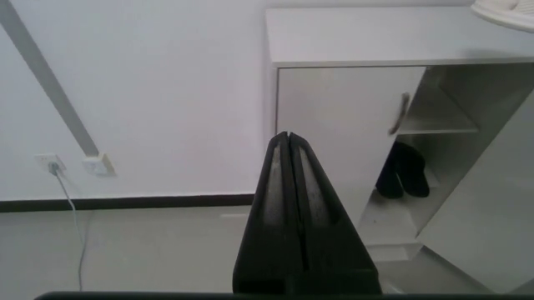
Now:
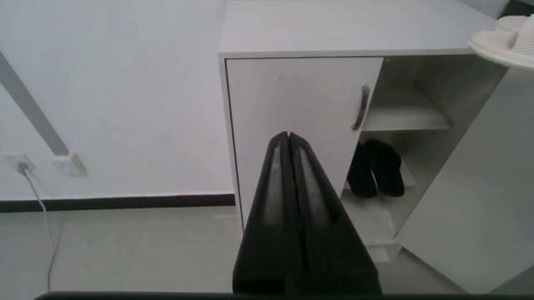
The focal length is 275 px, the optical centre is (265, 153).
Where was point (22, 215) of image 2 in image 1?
[50, 213]
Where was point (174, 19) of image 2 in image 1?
[212, 26]
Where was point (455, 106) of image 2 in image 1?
[484, 110]
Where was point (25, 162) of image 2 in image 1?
[56, 163]
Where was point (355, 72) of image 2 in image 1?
[398, 80]
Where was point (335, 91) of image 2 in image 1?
[377, 98]
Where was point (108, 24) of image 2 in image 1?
[147, 31]
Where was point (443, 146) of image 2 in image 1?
[470, 149]
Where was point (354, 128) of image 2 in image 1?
[391, 132]
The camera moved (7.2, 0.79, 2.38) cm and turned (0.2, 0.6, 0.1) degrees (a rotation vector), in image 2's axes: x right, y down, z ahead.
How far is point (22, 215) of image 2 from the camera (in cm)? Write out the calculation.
In image 1: (50, 213)
Lens distortion: small
Corrected for the turn = (50, 213) rotated by (-0.2, -0.6, -0.1) degrees = (45, 215)
Disparity in x = 45 − 22 = 23 px
Pixels from centre = 45 − 265 = -220 px
Depth = (focal length × move right − pixels from centre × move ahead) / disparity = (275 × 7.2 − (-220) × 2.38) / 23 = (1980 − (-523.6)) / 23 = 2503.6 / 23 = 108.9 cm
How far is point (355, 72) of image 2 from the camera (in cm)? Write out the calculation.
In image 1: (398, 80)
Lens distortion: small
Corrected for the turn = (398, 80) rotated by (-0.2, -0.6, -0.1) degrees = (394, 81)
Disparity in x = 394 − 355 = 39 px
Pixels from centre = 394 − 265 = 129 px
Depth = (focal length × move right − pixels from centre × move ahead) / disparity = (275 × 7.2 − 129 × 2.38) / 39 = (1980 − 307.02) / 39 = 1672.98 / 39 = 42.9 cm
